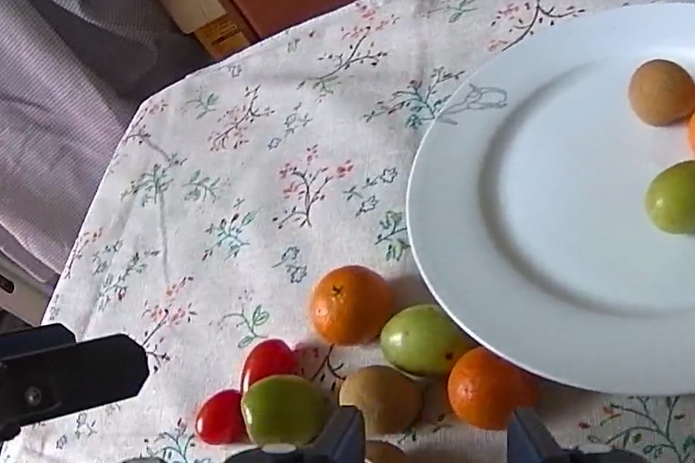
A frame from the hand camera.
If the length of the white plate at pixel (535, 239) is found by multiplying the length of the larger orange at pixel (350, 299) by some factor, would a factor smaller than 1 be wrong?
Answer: Yes.
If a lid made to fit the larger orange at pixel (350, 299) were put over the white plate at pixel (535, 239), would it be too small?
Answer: Yes.
